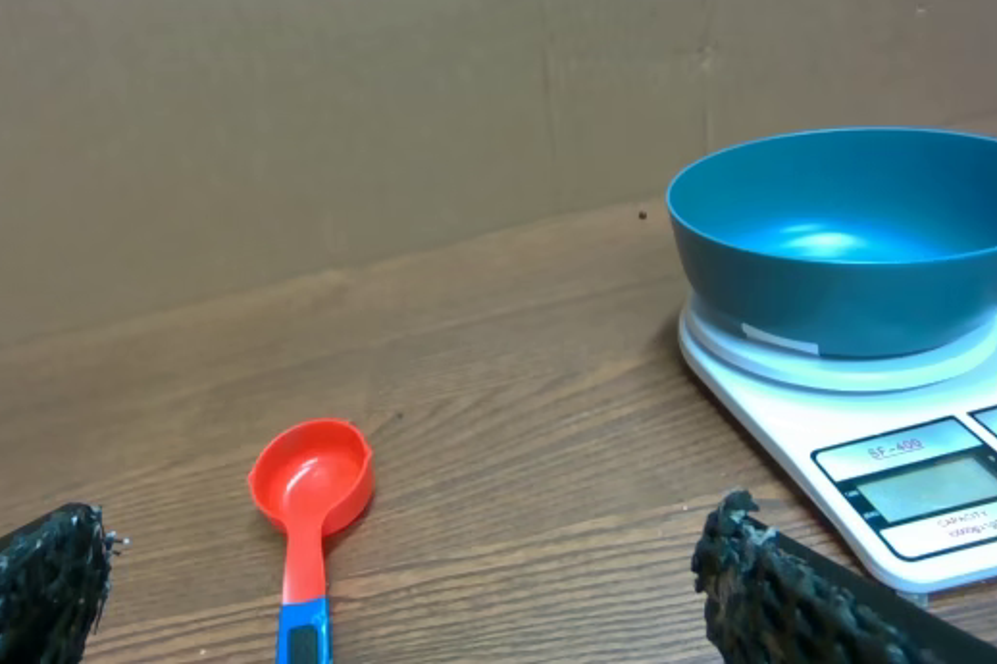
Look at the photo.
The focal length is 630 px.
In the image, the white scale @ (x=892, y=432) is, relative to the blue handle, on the right.
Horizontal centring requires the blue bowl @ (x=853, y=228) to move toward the left.
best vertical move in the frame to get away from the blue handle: up
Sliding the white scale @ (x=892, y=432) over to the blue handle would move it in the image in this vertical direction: down.
